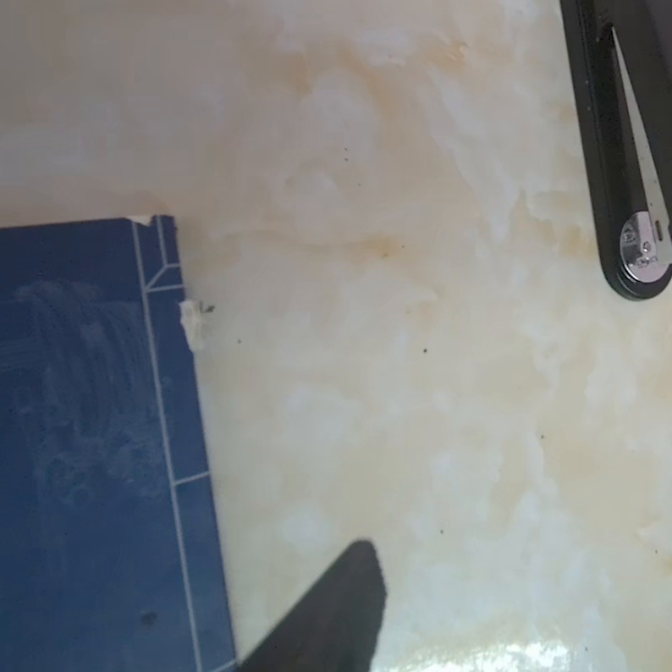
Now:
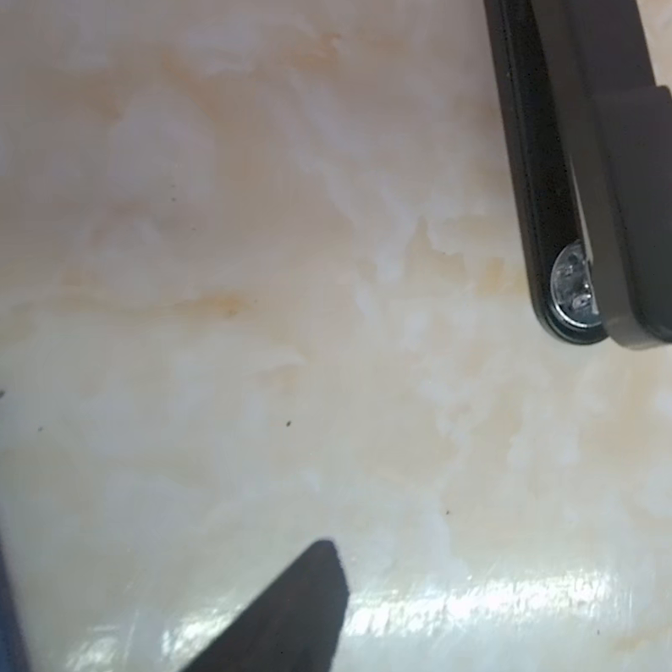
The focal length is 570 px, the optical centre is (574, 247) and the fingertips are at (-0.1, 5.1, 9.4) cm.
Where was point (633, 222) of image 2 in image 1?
out of view
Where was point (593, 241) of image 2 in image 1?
[669, 201]
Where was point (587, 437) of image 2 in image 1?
[643, 379]
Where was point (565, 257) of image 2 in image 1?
[630, 225]
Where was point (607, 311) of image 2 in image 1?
out of view
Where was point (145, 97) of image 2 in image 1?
[328, 78]
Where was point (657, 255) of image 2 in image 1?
out of view
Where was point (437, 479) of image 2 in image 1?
[534, 407]
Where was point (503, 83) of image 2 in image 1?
[580, 90]
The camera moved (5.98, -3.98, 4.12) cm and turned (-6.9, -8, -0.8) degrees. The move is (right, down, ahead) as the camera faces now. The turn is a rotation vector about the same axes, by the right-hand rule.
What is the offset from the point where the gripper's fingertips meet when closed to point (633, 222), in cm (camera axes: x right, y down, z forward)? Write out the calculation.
Match in image 1: out of view, so can't triangulate
Depth by eye ≈ 14.6 cm
Right of the camera = (x − centre x) × depth ÷ focal length = (633 − 574) × 14.6 ÷ 570 = 1.5 cm
Down from the camera = (y − centre y) × depth ÷ focal length = (222 − 247) × 14.6 ÷ 570 = -0.6 cm
From the fingertips = (right, down, depth) − fingertips = (1.5, -0.6, 14.6) − (-0.1, 5.1, 9.4) = (1.6, -5.7, 5.2) cm
Between the fingers? no
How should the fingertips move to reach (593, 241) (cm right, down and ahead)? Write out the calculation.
Match in image 1: (669, 201)
Lens distortion: small
Corrected for the turn = (669, 201) rotated by (6.9, 8, 0.8) degrees = (757, 130)
Disparity in x = 757 − 593 = 164 px
Pixels from centre = 757 − 574 = 183 px
Depth = (focal length × move right − pixels from centre × move ahead) ÷ disparity = (570 × 5.98 − 183 × 4.12) ÷ 164 = (3408.6 − 753.96) ÷ 164 = 2654.64 ÷ 164 = 16.2 cm
Right of the camera = (x − centre x) × depth ÷ focal length = (593 − 574) × 16.2 ÷ 570 = 0.5 cm
Down from the camera = (y − centre y) × depth ÷ focal length = (241 − 247) × 16.2 ÷ 570 = -0.2 cm
From the fingertips = (right, down, depth) − fingertips = (0.5, -0.2, 16.2) − (-0.1, 5.1, 9.4) = (0.6, -5.3, 6.8) cm
Between the fingers? no
